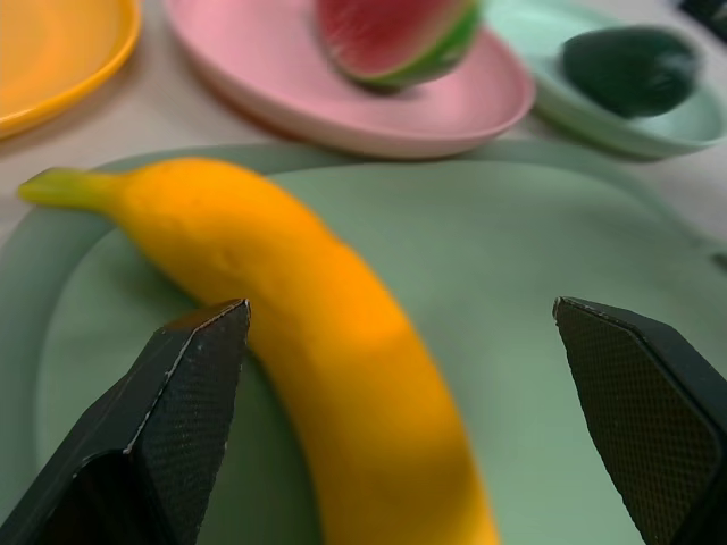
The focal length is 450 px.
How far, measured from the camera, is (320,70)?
24.5cm

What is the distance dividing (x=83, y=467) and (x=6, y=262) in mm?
109

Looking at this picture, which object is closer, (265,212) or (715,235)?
(265,212)

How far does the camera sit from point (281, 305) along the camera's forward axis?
119mm

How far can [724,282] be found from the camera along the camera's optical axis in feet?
0.775

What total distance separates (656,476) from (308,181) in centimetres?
15.4

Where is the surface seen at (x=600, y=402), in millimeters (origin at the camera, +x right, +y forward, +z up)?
(44, 83, -24)

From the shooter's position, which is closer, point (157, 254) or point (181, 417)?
point (181, 417)

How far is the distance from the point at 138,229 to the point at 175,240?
13 mm

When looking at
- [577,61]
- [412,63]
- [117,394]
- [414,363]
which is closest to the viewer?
[117,394]

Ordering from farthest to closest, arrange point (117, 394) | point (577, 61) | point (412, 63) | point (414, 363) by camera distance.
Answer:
point (577, 61) > point (412, 63) > point (414, 363) > point (117, 394)

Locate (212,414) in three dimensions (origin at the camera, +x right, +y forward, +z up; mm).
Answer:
(-26, 77, -25)

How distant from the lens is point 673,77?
0.281 metres

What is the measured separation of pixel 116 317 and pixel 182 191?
4.2 cm

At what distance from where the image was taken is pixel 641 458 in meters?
0.070

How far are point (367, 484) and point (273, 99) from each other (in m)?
0.150

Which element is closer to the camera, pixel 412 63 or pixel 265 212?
pixel 265 212

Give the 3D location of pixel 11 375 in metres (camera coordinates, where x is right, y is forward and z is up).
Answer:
(-0.091, 0.113, -0.026)

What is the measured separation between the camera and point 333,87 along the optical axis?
0.778 feet

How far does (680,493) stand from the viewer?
62 millimetres

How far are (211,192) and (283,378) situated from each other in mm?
58

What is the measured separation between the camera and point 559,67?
341 mm

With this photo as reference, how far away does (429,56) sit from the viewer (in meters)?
0.218
